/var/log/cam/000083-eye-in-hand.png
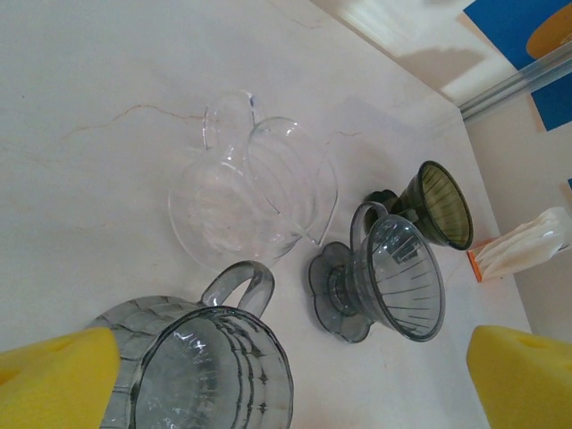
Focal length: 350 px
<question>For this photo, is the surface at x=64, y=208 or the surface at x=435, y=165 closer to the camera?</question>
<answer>surface at x=64, y=208</answer>
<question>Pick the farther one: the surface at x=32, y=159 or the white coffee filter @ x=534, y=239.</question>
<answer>white coffee filter @ x=534, y=239</answer>
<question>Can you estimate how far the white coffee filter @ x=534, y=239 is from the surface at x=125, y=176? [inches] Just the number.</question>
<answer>22.3</answer>
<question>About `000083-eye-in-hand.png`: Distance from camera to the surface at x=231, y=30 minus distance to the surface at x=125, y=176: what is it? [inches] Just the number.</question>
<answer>5.2</answer>
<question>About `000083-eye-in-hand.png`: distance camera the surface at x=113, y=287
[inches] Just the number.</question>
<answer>8.7</answer>
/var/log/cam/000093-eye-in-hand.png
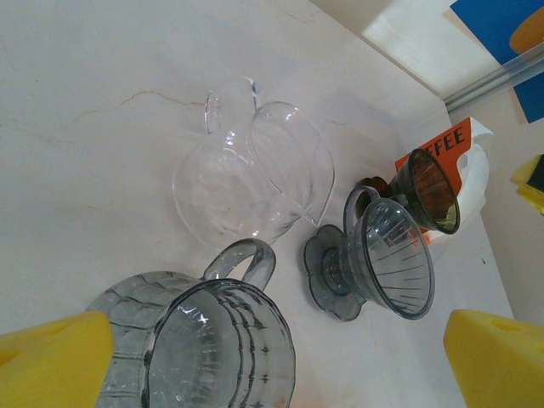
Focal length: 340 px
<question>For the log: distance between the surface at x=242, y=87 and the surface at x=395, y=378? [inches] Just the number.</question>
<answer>13.9</answer>
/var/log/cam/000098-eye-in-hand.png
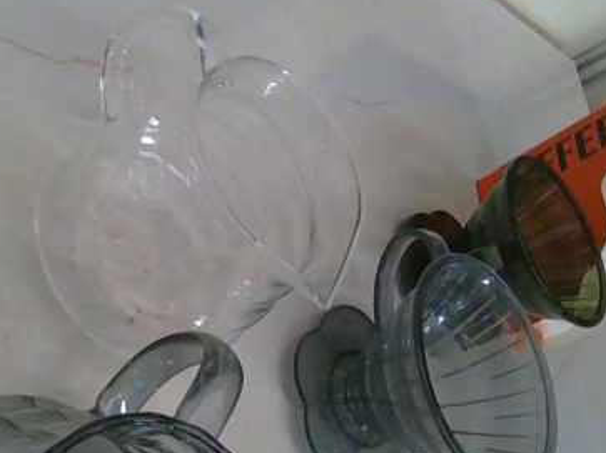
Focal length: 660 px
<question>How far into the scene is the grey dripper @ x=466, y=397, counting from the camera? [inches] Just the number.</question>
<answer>13.1</answer>
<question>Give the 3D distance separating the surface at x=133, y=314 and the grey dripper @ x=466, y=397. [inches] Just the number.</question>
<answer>6.8</answer>
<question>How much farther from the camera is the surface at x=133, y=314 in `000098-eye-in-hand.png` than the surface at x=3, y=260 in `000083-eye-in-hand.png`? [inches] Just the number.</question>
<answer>2.8</answer>
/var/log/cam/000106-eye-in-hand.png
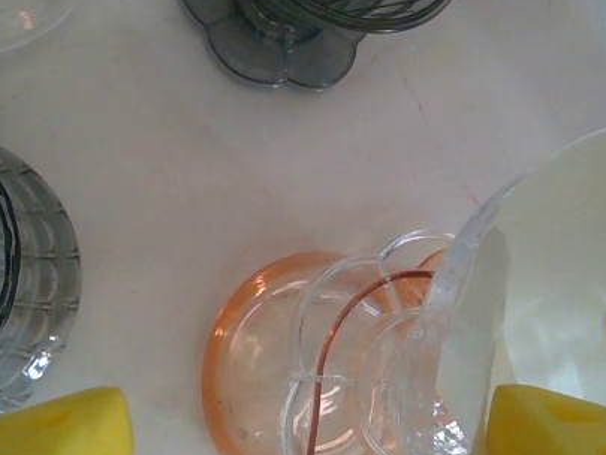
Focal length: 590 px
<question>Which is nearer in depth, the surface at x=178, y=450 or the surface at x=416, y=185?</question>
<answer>surface at x=178, y=450</answer>
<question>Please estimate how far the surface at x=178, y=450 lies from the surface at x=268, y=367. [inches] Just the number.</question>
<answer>1.9</answer>
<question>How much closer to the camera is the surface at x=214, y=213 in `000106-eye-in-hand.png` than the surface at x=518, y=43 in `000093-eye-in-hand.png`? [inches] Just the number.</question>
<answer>16.7</answer>
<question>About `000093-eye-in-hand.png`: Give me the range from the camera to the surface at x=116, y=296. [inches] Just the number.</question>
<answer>7.4</answer>
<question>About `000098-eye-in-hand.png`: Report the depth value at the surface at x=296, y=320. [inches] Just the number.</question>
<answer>13.3</answer>
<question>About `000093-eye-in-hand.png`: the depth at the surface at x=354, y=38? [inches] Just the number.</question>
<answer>23.1</answer>
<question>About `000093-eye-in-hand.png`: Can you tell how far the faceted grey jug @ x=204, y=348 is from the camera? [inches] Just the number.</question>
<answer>9.0</answer>
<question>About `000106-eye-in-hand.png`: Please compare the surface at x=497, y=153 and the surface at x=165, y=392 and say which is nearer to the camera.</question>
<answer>surface at x=165, y=392</answer>
